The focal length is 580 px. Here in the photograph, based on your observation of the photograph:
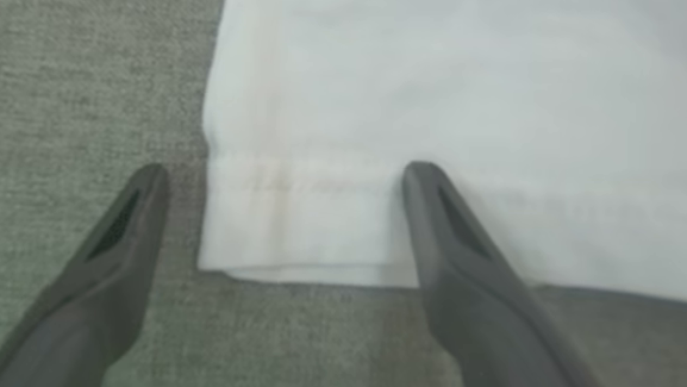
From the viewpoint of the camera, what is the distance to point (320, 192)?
10.5 cm

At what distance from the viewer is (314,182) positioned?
105 millimetres

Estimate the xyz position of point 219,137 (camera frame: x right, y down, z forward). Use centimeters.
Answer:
(-2.3, -1.0, 10.4)

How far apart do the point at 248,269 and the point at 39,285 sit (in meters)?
0.035

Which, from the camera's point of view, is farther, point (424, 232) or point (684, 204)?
point (684, 204)

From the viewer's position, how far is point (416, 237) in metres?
0.097

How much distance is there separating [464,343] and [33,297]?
68 mm

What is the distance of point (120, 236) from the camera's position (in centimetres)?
8.6

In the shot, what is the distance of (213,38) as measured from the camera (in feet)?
0.341

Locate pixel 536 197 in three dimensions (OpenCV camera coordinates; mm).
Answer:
(35, 0, 110)

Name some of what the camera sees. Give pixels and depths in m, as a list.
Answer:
- white sleeve (526, 33): 0.109 m

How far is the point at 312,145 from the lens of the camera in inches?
4.17

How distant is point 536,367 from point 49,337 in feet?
0.193

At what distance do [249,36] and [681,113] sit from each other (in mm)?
81

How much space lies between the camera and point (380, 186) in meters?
0.107

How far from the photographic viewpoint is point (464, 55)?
10.8 cm
